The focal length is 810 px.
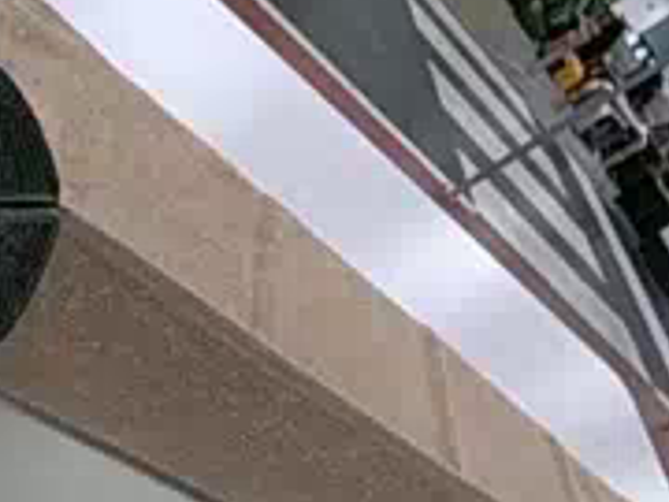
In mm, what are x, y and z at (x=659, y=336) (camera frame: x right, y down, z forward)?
(2627, 687, 6567)

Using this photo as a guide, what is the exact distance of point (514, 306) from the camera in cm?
86.5

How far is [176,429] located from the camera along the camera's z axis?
0.313 m

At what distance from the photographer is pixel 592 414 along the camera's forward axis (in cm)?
89.4

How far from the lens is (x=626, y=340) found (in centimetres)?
554.5

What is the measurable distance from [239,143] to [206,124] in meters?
0.033

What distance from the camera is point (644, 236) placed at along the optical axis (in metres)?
7.866

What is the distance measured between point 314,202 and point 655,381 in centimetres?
560.1

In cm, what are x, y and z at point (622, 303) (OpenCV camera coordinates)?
(217.6, 38.9, 613.0)

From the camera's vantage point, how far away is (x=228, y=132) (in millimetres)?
540

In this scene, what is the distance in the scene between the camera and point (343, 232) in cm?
60.4

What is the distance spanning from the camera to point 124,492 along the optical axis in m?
0.316

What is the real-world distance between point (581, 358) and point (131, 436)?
0.755 meters

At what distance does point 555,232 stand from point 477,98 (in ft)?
3.752

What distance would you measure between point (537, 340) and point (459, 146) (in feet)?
12.845

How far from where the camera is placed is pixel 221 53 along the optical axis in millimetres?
590

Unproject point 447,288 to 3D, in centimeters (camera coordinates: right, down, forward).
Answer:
(10.1, 3.3, 72.7)
